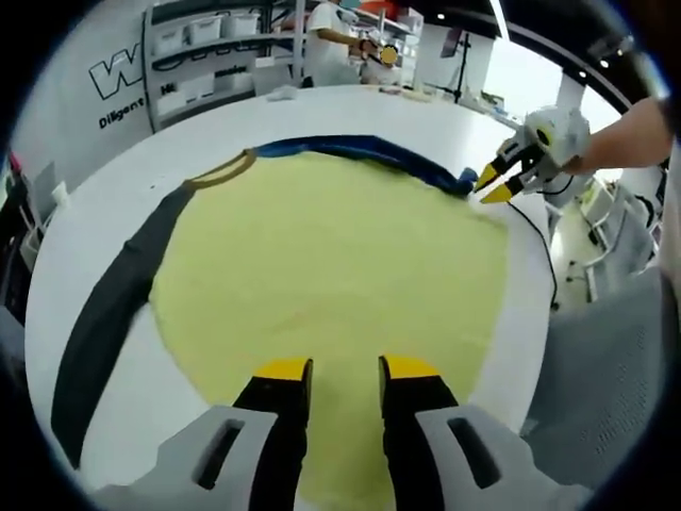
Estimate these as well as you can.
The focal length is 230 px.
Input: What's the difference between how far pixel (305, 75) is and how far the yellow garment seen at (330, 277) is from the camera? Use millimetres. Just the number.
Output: 915
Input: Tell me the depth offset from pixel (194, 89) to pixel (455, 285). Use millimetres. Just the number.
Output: -1105
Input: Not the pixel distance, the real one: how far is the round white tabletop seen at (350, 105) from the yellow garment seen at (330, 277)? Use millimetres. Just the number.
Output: 721
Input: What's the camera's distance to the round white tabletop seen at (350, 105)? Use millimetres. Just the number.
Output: 670
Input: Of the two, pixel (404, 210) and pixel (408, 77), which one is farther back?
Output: pixel (408, 77)
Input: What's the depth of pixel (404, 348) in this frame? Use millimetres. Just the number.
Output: 159
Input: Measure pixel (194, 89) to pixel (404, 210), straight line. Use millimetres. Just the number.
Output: 2321
